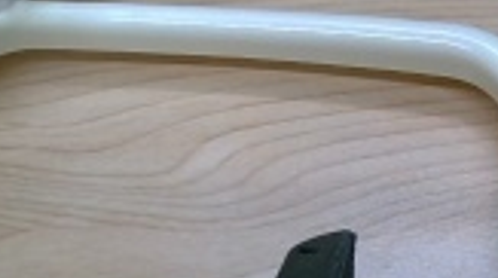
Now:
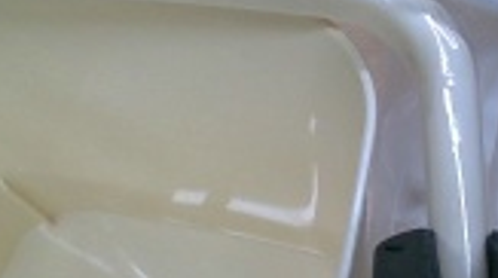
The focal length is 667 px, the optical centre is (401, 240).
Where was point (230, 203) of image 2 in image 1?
out of view
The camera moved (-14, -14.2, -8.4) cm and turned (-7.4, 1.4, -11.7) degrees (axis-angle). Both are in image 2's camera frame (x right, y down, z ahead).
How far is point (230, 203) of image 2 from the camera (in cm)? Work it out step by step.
Same point in image 1: out of view, so can't triangulate
Depth ~ 23.9 cm
